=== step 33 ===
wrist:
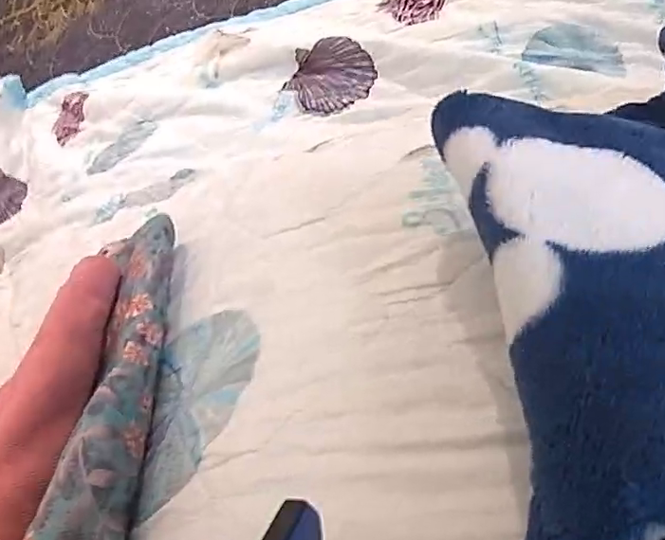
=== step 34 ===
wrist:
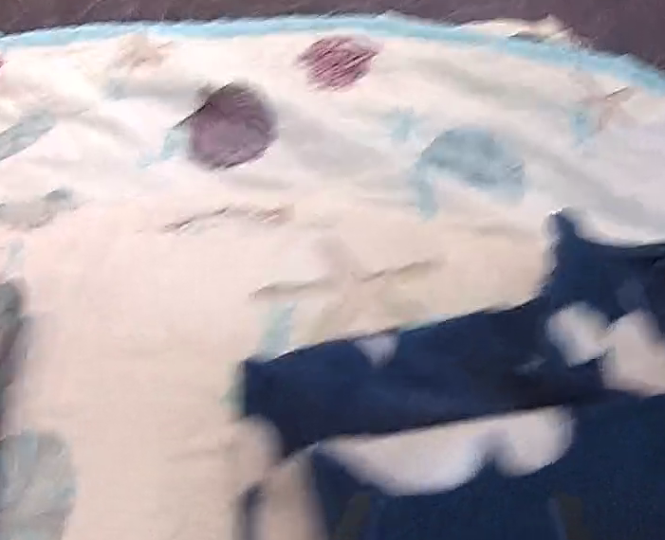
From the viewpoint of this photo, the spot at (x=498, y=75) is 623 mm away.
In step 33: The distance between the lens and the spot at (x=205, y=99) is 687 mm.
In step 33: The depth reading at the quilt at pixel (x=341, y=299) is 250 mm.
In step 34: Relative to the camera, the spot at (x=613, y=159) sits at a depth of 582 mm.
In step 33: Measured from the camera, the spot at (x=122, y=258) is 363 mm away.
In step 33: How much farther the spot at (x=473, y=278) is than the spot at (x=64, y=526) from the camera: 43 mm.
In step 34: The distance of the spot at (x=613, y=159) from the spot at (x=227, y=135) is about 408 mm.
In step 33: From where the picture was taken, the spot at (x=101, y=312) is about 316 mm away.
